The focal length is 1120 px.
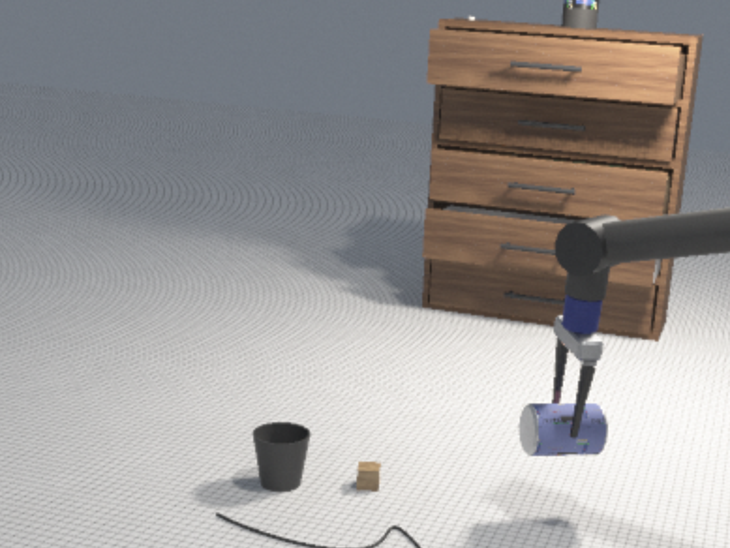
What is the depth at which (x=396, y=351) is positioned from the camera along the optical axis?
2.30 metres

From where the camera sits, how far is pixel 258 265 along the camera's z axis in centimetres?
293.6

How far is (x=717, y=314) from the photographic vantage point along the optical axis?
2674 millimetres

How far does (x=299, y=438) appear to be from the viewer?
168.1cm

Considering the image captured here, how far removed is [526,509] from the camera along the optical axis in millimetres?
1613

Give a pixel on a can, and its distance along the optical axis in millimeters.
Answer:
(556, 430), 1534 millimeters

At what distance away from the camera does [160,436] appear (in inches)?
71.95

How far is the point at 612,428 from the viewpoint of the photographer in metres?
1.93

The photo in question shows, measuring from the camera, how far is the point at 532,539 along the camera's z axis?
4.997ft

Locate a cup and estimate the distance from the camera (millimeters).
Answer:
(280,455), 1616 millimeters
